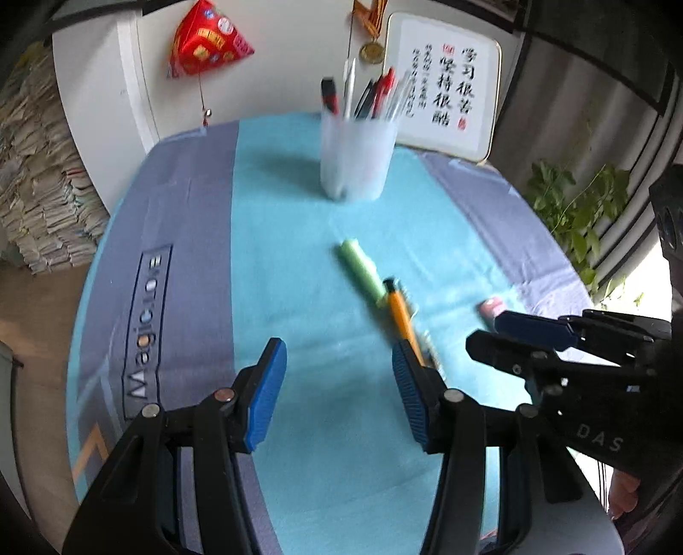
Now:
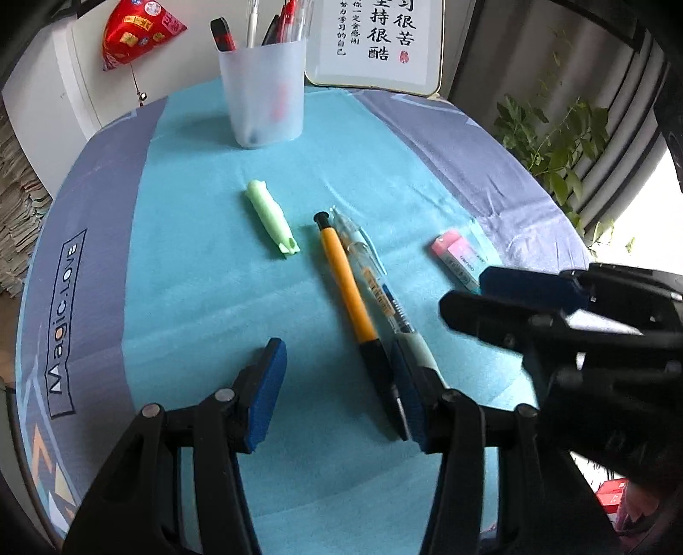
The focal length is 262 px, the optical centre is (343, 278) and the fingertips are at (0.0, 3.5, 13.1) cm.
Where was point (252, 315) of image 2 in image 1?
[359, 349]
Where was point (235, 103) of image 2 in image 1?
[330, 161]
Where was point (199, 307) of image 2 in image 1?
[311, 341]
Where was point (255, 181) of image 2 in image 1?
[350, 238]
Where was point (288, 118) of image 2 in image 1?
[374, 183]
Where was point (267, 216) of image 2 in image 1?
[364, 273]
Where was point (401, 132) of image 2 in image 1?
[459, 203]
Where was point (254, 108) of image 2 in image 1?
[347, 170]
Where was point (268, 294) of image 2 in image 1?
[370, 335]
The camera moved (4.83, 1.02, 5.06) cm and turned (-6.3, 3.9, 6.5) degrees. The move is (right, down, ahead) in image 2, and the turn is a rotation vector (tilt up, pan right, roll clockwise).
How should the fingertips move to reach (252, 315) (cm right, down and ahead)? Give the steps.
Same point in image 1: (359, 349)
Lens distortion: small
With the camera's turn undone = (359, 349) rotated by (6.3, -3.9, -6.5) degrees = (347, 318)
Disparity in x = 347 - 252 = 95 px
Pixels from centre = 347 - 343 = 4 px
Depth = (focal length * move right - pixels from centre * move ahead) / disparity = (262 * 4.83 - 4 * 5.06) / 95 = (1265.46 - 20.24) / 95 = 1245.22 / 95 = 13.1 cm
Right of the camera ≈ -4.8 cm
Down from the camera ≈ 1.9 cm
From the fingertips = (right, down, depth) - fingertips = (-4.8, 1.9, 13.1) - (0.0, 3.5, 13.1) = (-4.8, -1.6, 0.0) cm
Between the fingers? maybe
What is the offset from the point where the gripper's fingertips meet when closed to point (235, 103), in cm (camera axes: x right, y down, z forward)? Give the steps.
Same point in image 1: (330, 161)
Lens distortion: too large to triangulate
Depth ≈ 16.2 cm
Right of the camera ≈ -8.6 cm
Down from the camera ≈ -14.0 cm
From the fingertips = (right, down, depth) - fingertips = (-8.6, -14.0, 16.2) - (0.0, 3.5, 13.1) = (-8.6, -17.5, 3.1) cm
Between the fingers? no
